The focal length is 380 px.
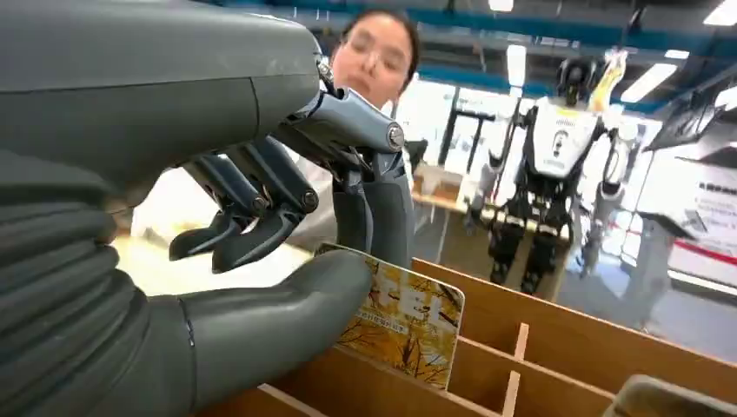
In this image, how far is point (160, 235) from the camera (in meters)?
0.508

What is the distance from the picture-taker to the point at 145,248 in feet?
1.574

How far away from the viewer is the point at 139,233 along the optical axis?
1.615ft

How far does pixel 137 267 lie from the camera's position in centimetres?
42.5

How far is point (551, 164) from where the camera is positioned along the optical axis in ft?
5.761

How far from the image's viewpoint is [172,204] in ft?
1.721

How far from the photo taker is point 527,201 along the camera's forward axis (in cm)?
190.3

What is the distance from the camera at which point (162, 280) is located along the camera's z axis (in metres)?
0.408

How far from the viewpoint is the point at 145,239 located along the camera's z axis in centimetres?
49.9
